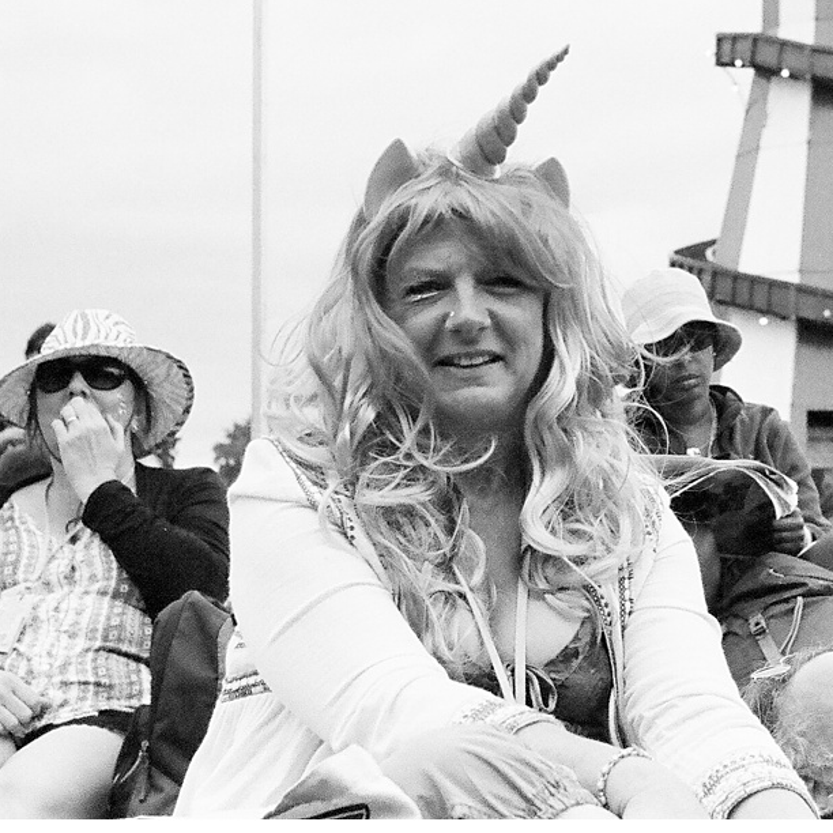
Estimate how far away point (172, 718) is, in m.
2.842
